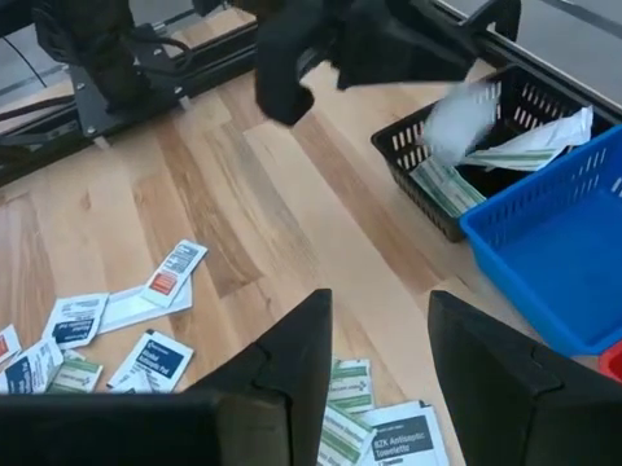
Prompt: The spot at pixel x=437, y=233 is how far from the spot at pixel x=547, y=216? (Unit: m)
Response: 0.085 m

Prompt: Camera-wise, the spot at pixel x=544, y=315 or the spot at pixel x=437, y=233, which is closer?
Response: the spot at pixel x=544, y=315

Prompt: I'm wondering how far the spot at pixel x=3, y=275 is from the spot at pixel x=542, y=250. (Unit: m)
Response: 0.486 m

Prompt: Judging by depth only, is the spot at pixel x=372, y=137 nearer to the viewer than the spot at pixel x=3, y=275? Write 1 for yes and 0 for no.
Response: 1

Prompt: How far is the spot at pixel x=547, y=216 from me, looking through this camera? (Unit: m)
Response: 0.312 m

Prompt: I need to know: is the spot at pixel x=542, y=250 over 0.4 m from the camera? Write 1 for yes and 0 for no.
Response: 0

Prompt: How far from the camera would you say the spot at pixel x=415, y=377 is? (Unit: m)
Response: 0.278 m

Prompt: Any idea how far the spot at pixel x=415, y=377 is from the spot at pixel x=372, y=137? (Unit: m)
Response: 0.187 m

